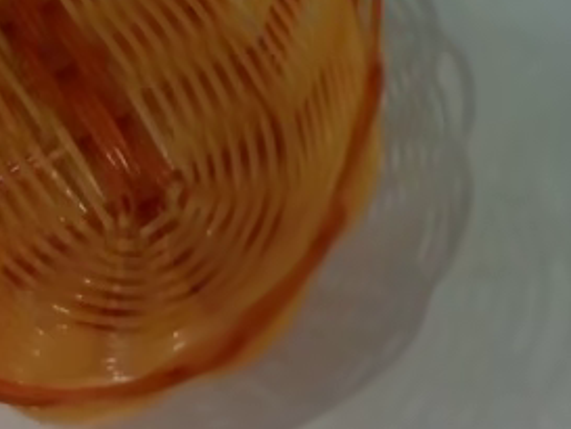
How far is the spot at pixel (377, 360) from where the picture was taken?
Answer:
10.0 in.
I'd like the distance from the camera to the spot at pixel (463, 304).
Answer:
10.1 in.
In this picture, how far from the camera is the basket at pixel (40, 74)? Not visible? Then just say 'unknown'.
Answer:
11.5 in.
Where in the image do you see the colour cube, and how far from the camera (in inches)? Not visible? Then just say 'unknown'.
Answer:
unknown
